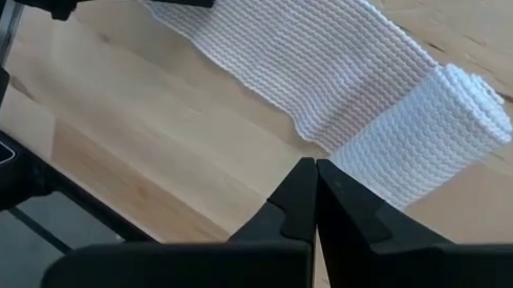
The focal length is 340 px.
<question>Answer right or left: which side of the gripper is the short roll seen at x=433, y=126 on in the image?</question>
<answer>right</answer>
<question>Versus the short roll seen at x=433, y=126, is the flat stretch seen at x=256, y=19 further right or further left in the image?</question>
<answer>left</answer>
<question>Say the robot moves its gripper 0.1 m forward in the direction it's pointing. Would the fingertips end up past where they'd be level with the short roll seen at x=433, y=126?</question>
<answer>yes</answer>
